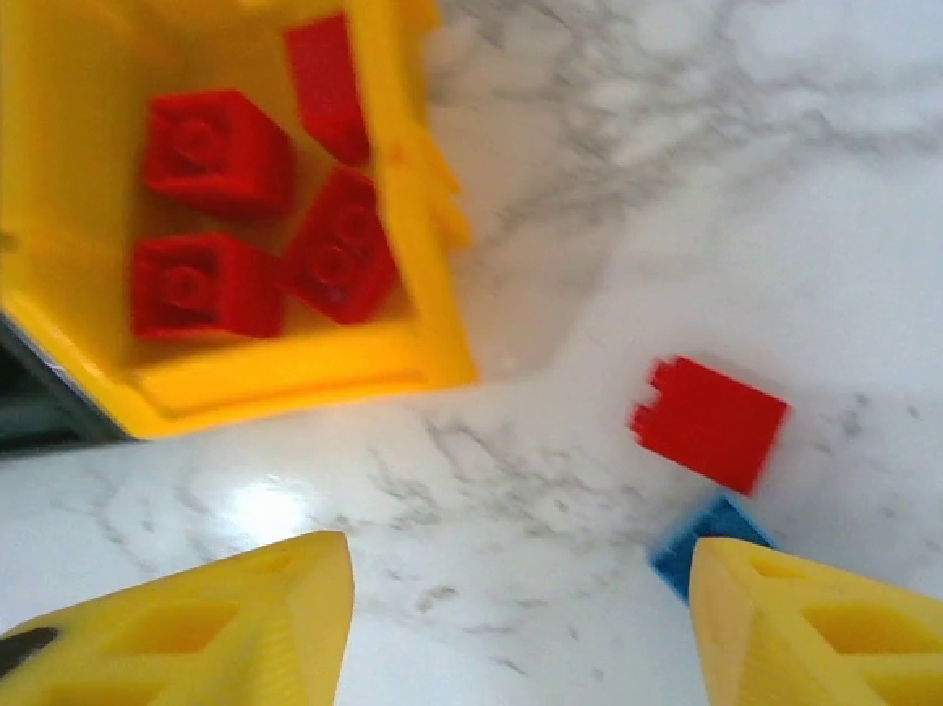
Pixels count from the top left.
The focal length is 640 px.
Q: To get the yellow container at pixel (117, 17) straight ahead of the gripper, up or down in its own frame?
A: It's up.
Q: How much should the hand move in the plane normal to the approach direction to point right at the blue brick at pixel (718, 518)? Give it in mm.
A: Move the gripper 60 mm to the right and 64 mm down.
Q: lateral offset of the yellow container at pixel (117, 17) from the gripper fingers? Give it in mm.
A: Estimate: 146 mm to the left.
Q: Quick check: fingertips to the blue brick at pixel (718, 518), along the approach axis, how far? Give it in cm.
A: 8.3 cm from the fingertips.
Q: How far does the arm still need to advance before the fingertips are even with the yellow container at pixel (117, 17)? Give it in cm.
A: Around 17.9 cm forward.
